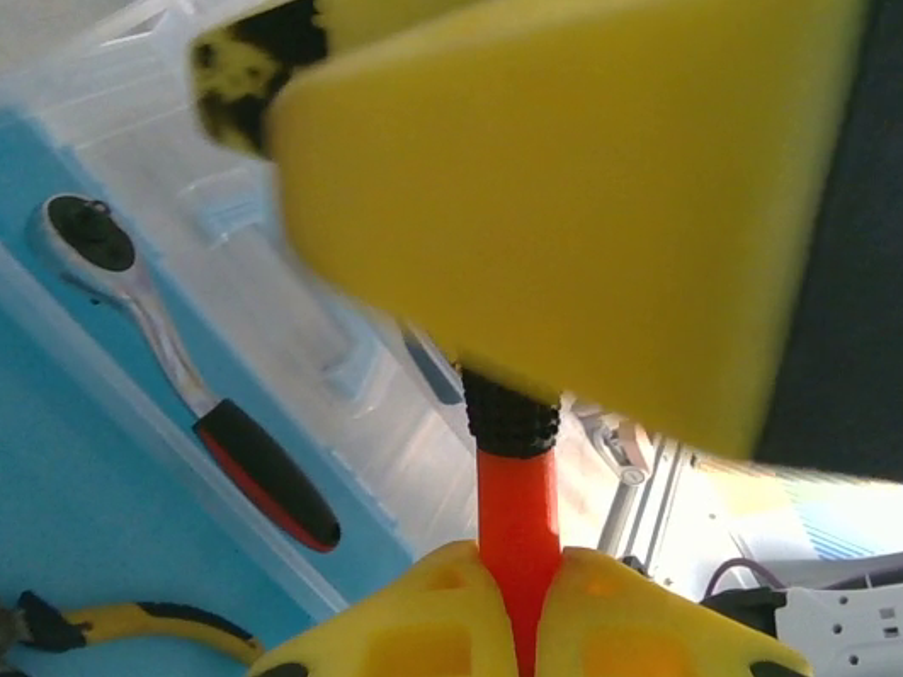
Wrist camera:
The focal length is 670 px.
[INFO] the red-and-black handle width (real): 2 cm
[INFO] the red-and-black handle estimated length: 6 cm
